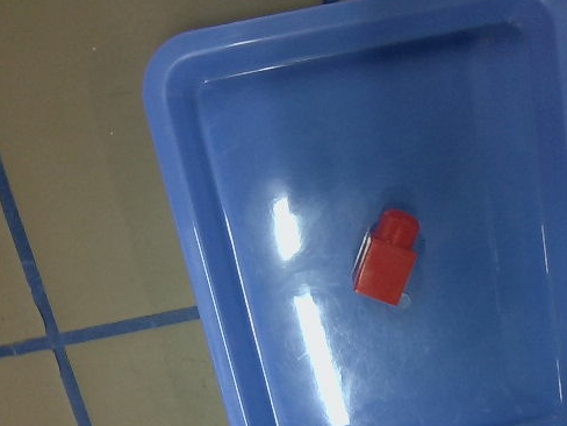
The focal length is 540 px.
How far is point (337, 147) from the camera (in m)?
0.355
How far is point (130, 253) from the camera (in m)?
0.367
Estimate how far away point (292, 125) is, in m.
0.350
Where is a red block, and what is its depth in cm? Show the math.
Position in the image: (387, 257)
Edges: (373, 297), (403, 212)
Span in the image = √((403 - 373)² + (297 - 212)²) = 90 px
Actual span ≈ 5.8 cm
Depth = focal length · actual span / span in the image = 540 · 5.8 / 90 = 34.8 cm
